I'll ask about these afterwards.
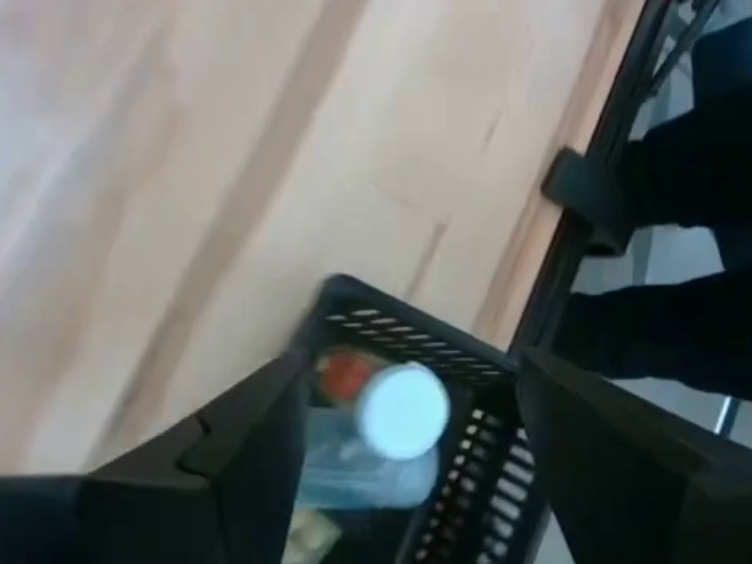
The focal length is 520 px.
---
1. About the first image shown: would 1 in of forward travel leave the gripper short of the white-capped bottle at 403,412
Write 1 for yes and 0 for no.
1
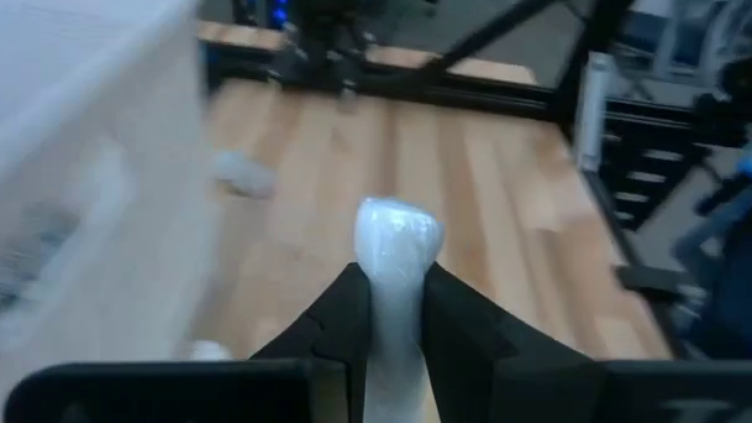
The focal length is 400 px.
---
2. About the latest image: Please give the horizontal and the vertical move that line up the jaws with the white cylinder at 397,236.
Centering the claw on the white cylinder at 397,236 means moving it 0.1 in to the left and 0.7 in up.
